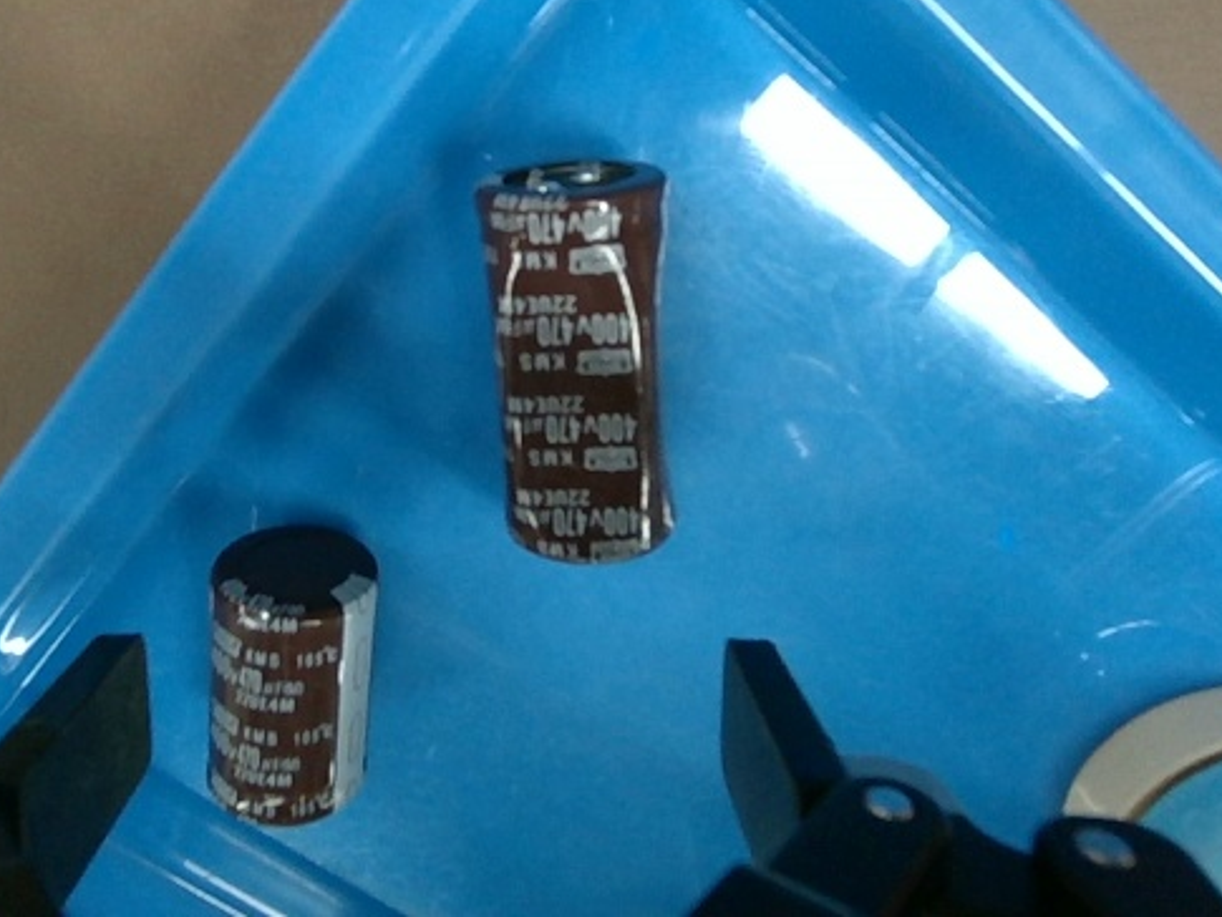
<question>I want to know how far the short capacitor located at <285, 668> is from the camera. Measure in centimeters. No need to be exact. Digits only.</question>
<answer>17</answer>
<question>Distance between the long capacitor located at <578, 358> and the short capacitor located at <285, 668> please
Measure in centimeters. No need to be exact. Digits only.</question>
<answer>7</answer>
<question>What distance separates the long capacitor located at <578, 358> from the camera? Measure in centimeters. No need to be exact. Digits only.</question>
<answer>15</answer>
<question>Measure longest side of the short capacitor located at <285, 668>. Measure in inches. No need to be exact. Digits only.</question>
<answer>2</answer>
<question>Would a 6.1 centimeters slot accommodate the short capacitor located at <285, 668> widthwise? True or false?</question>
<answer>True</answer>
